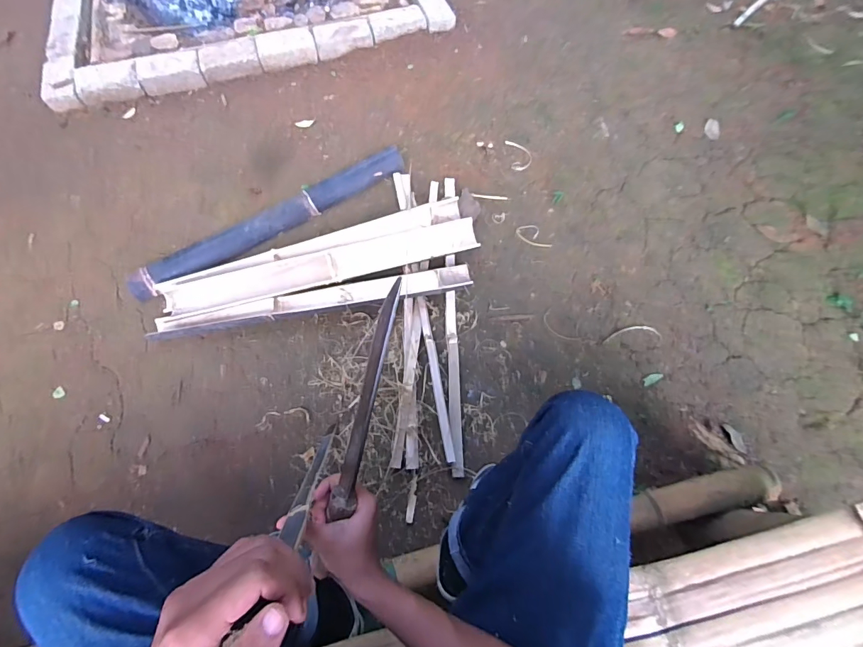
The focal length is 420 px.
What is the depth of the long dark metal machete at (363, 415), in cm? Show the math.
Edge pixels: (399, 276), (338, 520)
True size: about 26.9 cm
Size in the image = sqrt((399 - 338)^2 + (520 - 276)^2) = 252 px
Distance = focal length * true size / size in the image = 420 * 26.9 / 252 = 44.8 cm
